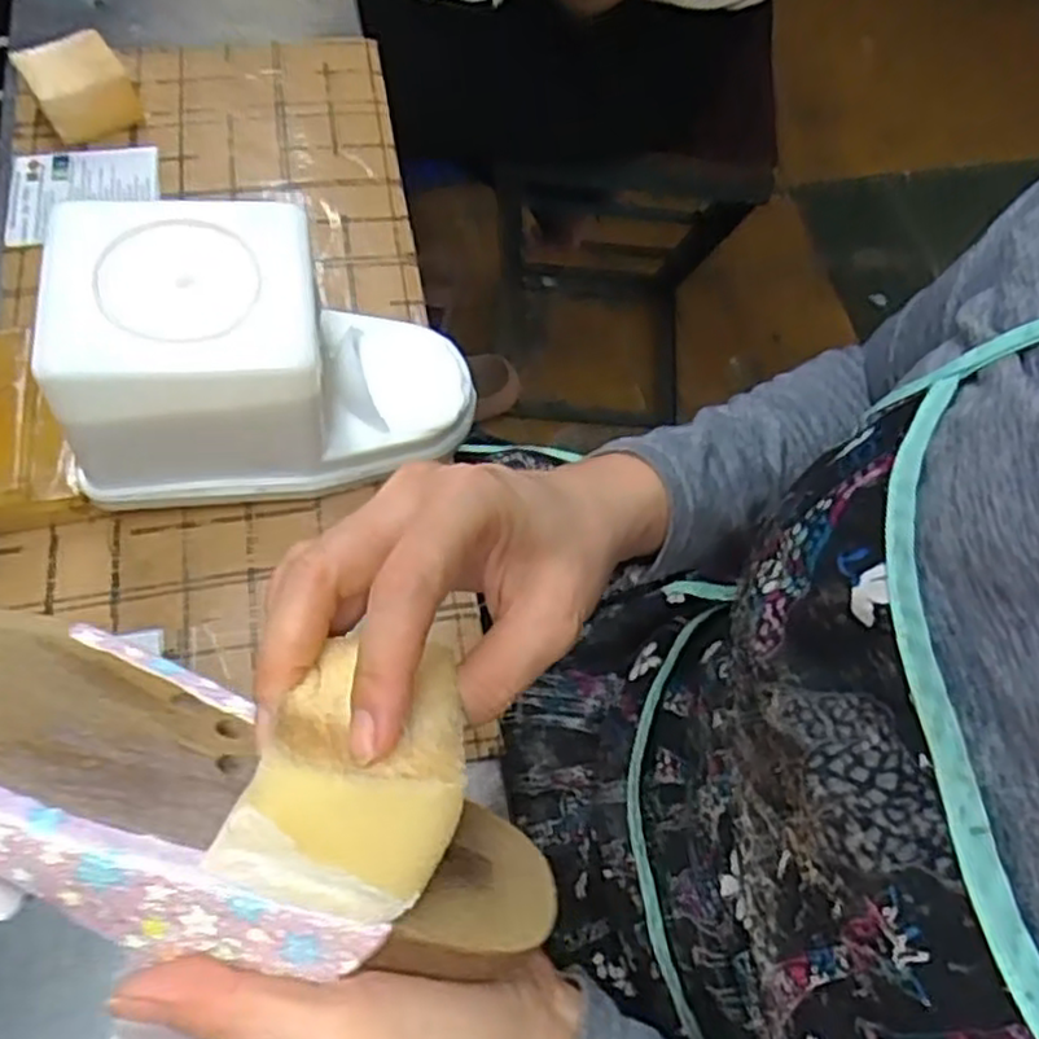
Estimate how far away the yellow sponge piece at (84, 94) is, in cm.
52.9
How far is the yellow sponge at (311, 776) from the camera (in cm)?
21.9
